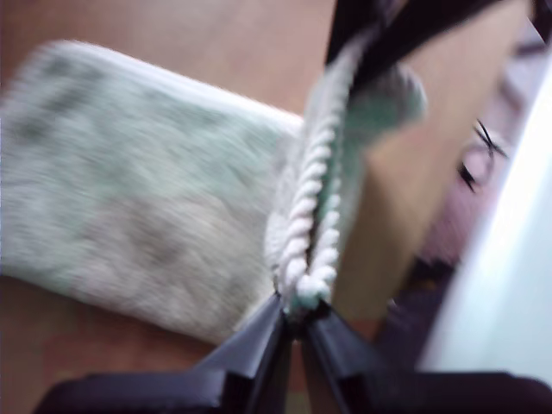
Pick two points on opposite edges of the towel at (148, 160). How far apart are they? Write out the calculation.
Real size ≈ 13.5 cm
Edge pixels: (101, 306), (176, 75)
Apparent size = √((176 - 101)² + (306 - 75)²) = 243 px
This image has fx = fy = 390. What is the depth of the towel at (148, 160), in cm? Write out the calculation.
Depth = focal length · real size / apparent size = 390 · 13.5 / 243 = 21.7 cm
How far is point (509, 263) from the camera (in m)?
0.224
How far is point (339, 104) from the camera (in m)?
0.137
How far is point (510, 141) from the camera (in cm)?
24.7
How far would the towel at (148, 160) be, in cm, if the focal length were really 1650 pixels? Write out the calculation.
Depth = focal length · real size / apparent size = 1650 · 13.5 / 243 = 91.7 cm
